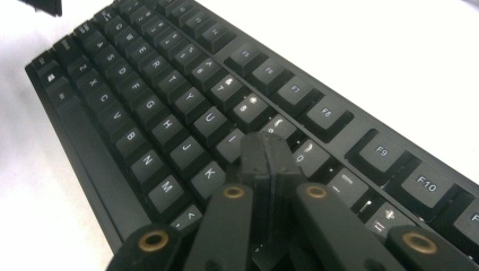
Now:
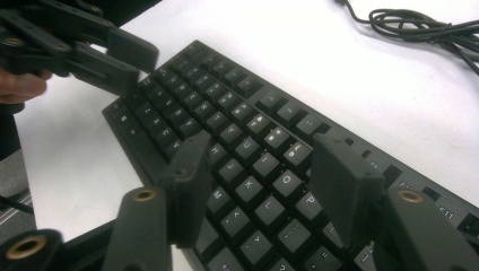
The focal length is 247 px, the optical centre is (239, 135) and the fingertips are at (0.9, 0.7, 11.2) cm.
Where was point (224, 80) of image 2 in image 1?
[185, 28]
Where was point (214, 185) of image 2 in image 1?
[164, 173]
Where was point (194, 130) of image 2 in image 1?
[142, 95]
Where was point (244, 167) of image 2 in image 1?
[205, 149]
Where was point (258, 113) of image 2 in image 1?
[227, 74]
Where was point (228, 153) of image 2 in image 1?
[185, 128]
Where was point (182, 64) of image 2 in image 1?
[132, 6]
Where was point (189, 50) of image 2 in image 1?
out of view
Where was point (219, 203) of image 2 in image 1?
[168, 199]
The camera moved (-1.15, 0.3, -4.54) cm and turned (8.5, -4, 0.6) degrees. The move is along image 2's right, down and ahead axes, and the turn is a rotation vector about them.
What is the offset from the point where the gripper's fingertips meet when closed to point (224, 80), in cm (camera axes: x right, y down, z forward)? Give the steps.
In image 1: (185, 28)
Lens distortion: small
With the camera's turn undone = (185, 28) rotated by (-8.5, 4, -0.6) degrees = (204, 71)
Shift in x = 204 − 224 = -20 px
Pixels from centre = 204 − 239 = -35 px
Depth = (focal length × move right − pixels from centre × move ahead) ÷ shift = (247 × (-1.15) − (-35) × (-4.54)) ÷ (-20) = (-284.05 − 158.9) ÷ (-20) = -442.95 ÷ (-20) = 22.1 cm
Right of the camera = (x − centre x) × depth ÷ focal length = (224 − 239) × 22.1 ÷ 247 = -1.3 cm
Down from the camera = (y − centre y) × depth ÷ focal length = (80 − 135) × 22.1 ÷ 247 = -4.9 cm
Offset = (right, down, depth) − fingertips = (-1.3, -4.9, 22.1) − (0.9, 0.7, 11.2) = (-2.2, -5.6, 10.9) cm
If I closed now, would that point be between the fingertips? no
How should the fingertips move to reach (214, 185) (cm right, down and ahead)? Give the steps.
In image 1: (164, 173)
Lens distortion: small
With the camera's turn undone = (164, 173) rotated by (-8.5, 4, -0.6) degrees = (181, 211)
Shift in x = 181 − 214 = -33 px
Pixels from centre = 181 − 239 = -58 px
Depth = (focal length × move right − pixels from centre × move ahead) ÷ shift = (247 × (-1.15) − (-58) × (-4.54)) ÷ (-33) = (-284.05 − 263.32) ÷ (-33) = -547.37 ÷ (-33) = 16.6 cm
Right of the camera = (x − centre x) × depth ÷ focal length = (214 − 239) × 16.6 ÷ 247 = -1.7 cm
Down from the camera = (y − centre y) × depth ÷ focal length = (185 − 135) × 16.6 ÷ 247 = 3.4 cm
Offset = (right, down, depth) − fingertips = (-1.7, 3.4, 16.6) − (0.9, 0.7, 11.2) = (-2.6, 2.7, 5.4) cm
If I closed now, would that point be between the fingertips? no
